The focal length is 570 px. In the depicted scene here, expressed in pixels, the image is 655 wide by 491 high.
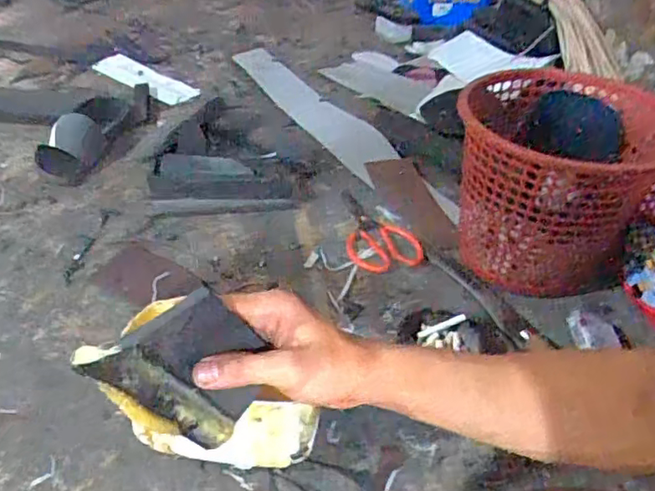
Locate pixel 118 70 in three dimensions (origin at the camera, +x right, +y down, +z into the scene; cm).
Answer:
(-46.9, -39.2, 122.0)

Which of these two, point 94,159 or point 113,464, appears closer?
point 113,464

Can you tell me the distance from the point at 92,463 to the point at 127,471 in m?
0.04

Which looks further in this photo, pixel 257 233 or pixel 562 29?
pixel 562 29

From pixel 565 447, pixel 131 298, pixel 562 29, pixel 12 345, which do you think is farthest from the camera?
pixel 562 29

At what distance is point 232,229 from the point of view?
889mm

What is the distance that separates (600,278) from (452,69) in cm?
71.2

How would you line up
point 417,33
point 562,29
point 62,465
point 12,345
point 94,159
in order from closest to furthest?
point 62,465, point 12,345, point 94,159, point 562,29, point 417,33

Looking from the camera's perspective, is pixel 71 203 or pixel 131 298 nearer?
pixel 131 298

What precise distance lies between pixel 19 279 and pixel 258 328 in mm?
539

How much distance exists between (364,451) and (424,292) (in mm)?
250

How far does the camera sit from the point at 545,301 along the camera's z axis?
2.710 feet

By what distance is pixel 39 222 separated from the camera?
33.12 inches

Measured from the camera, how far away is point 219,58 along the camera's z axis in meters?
1.39

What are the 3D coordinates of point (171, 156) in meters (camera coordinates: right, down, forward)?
(-0.270, -0.154, 0.955)

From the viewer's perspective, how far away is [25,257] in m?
0.78

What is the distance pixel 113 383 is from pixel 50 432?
1.068 ft

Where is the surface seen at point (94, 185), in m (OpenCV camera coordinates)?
(-0.392, -0.101, 0.911)

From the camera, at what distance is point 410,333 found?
2.417 ft

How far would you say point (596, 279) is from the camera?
825mm

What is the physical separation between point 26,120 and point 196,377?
1.03 meters

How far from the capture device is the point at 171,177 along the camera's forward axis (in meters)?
0.95

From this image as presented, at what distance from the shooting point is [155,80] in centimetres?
124.1
